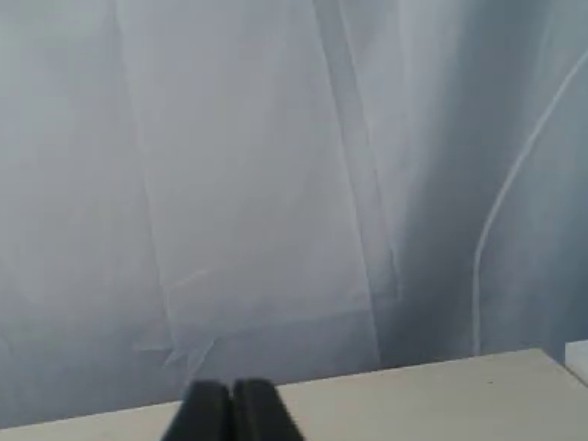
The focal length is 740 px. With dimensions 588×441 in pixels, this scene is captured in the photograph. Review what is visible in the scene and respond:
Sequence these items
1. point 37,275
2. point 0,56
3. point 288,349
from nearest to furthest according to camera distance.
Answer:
point 0,56 < point 37,275 < point 288,349

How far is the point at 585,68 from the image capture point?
2.595 ft

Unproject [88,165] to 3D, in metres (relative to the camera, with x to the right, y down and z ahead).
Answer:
(-0.208, -0.055, 0.744)

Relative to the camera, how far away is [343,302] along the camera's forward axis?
82.1 cm

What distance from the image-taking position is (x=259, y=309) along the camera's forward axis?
80.8 cm

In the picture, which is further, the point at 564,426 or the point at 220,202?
the point at 220,202

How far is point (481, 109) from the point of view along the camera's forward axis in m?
0.787

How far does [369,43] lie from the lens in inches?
29.56

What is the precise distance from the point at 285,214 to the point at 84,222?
0.210 metres

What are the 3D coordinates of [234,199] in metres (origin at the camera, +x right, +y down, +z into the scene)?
(-0.062, -0.022, 0.773)

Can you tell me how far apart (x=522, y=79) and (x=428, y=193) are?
0.478 ft

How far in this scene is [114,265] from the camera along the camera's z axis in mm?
774

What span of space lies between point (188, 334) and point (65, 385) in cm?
14.8

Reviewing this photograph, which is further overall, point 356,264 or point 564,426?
point 356,264

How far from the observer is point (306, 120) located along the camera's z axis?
2.502ft

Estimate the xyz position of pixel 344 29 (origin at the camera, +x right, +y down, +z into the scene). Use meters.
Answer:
(0.049, -0.187, 0.744)

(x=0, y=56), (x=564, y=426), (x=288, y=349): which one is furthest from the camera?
(x=288, y=349)

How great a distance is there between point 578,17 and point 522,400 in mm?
383

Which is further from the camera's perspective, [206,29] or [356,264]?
[356,264]

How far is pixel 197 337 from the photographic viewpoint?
2.646 ft

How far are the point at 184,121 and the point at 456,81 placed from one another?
278mm

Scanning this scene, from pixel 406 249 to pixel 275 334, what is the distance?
170mm

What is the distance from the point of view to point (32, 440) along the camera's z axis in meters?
0.652
